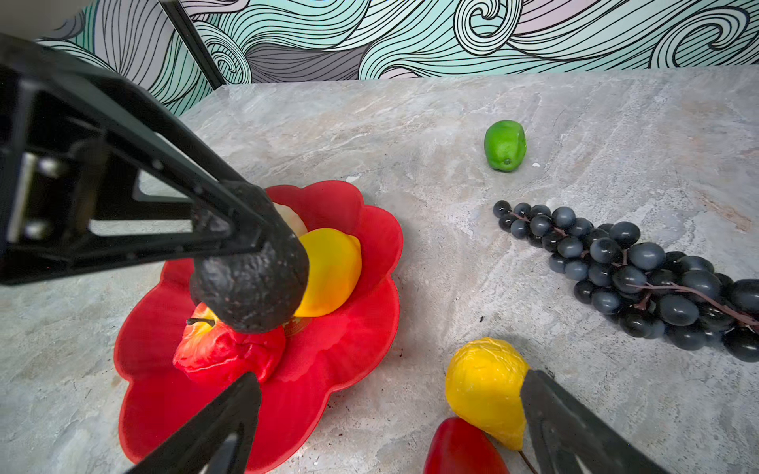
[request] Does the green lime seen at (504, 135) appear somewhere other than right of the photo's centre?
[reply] No.
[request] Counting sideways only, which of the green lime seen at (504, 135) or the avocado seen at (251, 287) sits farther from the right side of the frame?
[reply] The avocado.
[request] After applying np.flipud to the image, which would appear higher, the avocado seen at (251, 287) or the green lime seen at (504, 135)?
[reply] The avocado.
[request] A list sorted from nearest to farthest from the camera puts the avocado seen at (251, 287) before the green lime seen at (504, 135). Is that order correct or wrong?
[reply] Correct.
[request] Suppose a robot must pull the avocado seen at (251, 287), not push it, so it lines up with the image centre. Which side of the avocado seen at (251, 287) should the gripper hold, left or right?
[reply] Right.
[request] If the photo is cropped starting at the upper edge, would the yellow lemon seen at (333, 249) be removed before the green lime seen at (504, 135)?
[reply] No.
